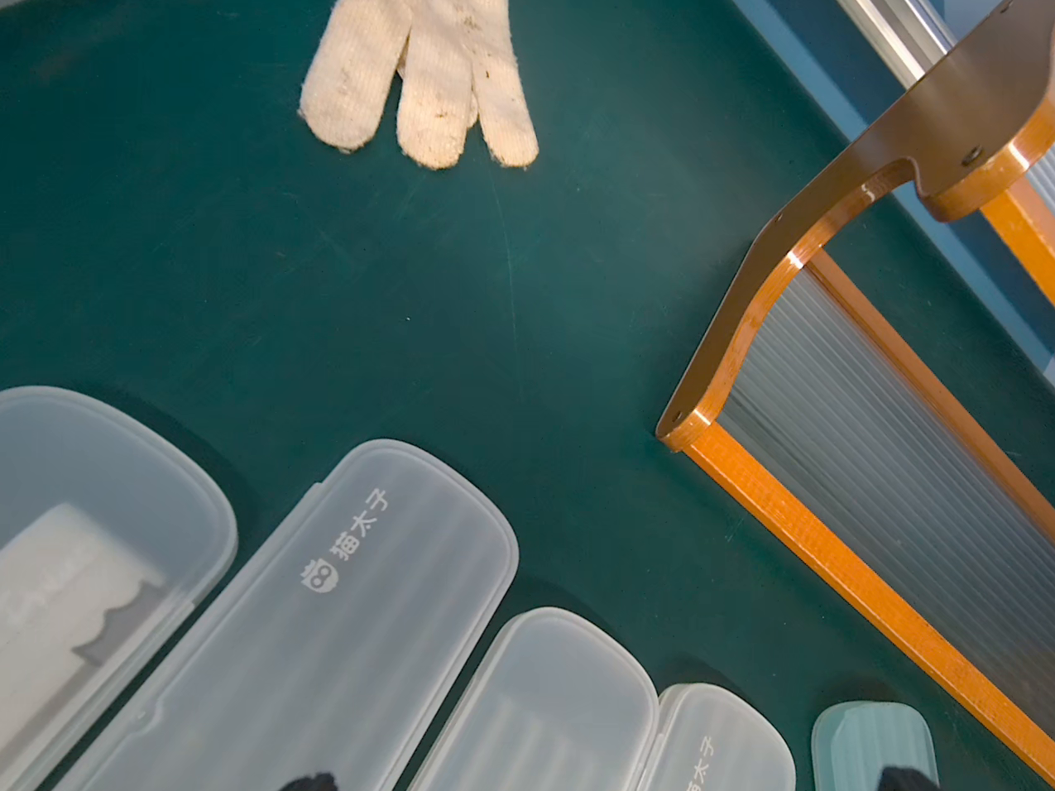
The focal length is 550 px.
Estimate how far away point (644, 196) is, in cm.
31.6
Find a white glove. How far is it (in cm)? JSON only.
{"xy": [423, 2], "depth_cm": 26.1}
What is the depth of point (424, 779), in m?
0.184
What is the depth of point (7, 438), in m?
0.158
